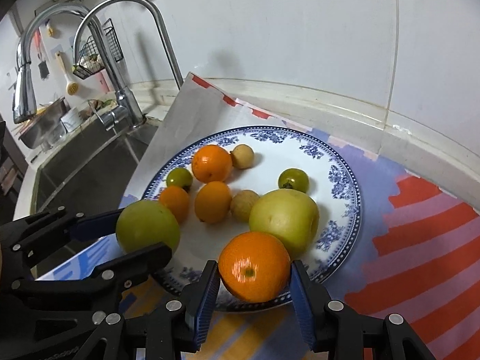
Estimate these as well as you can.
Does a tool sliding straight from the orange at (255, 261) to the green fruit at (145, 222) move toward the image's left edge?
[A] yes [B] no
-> [A]
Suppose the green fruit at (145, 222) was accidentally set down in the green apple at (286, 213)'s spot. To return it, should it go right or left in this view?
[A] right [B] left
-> [B]
